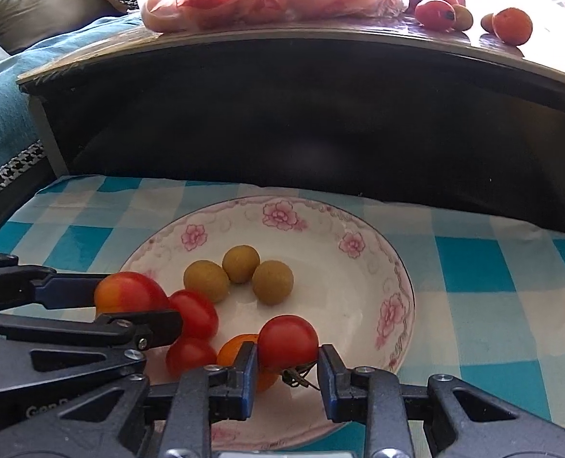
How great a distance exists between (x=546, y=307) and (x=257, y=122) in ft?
0.854

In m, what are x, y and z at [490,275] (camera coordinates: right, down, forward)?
(0.150, 0.030, 0.227)

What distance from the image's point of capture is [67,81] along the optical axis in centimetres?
28.7

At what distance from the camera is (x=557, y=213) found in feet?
0.809

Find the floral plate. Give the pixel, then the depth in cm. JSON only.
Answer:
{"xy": [392, 315], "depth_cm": 18.3}

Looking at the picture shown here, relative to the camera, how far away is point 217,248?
257 millimetres

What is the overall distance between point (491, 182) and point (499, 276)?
0.079 meters

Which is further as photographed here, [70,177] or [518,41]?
[70,177]

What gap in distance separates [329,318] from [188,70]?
216 millimetres

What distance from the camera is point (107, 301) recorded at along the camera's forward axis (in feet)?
0.518

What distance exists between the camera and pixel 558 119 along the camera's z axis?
0.198m

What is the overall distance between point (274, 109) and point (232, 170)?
0.078m

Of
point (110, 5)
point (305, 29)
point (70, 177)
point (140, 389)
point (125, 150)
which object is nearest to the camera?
point (140, 389)

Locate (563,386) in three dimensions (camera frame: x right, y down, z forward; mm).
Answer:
(169, 88, 150)

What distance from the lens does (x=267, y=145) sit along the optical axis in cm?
29.6

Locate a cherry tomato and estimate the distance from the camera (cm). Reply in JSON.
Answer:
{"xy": [287, 342], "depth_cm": 13.3}

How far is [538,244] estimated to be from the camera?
0.792ft

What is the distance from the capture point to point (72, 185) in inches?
14.57
